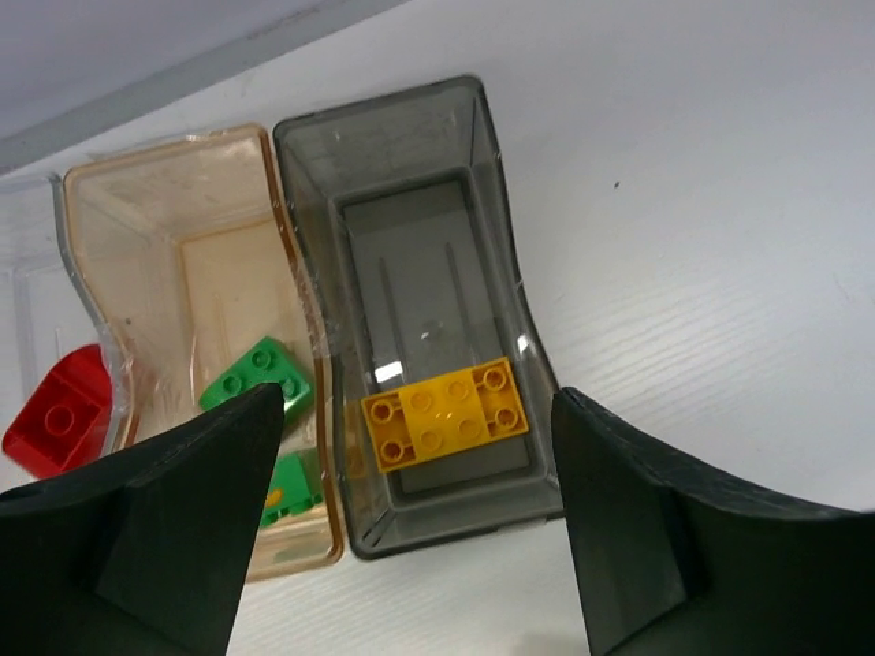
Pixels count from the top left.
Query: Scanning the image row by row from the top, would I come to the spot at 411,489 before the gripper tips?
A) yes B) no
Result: B) no
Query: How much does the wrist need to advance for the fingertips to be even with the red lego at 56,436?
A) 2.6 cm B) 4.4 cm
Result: A) 2.6 cm
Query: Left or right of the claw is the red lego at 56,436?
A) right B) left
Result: B) left
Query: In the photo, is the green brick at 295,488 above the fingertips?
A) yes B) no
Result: B) no
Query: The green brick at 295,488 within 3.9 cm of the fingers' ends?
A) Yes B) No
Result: B) No
